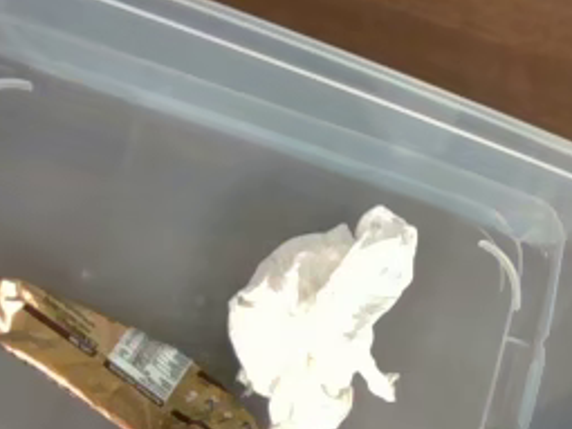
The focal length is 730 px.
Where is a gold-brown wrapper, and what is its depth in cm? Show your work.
Pixel: (131, 376)
Edge pixels: (108, 419), (159, 342)
Apparent size = √((159 - 108)² + (419 - 342)²) = 92 px
Physical size ≈ 3.7 cm
Distance from the camera = focal length · physical size / apparent size = 730 · 3.7 / 92 = 29.4 cm
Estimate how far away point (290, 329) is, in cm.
30.2
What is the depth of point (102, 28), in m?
0.28
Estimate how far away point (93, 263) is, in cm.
32.3
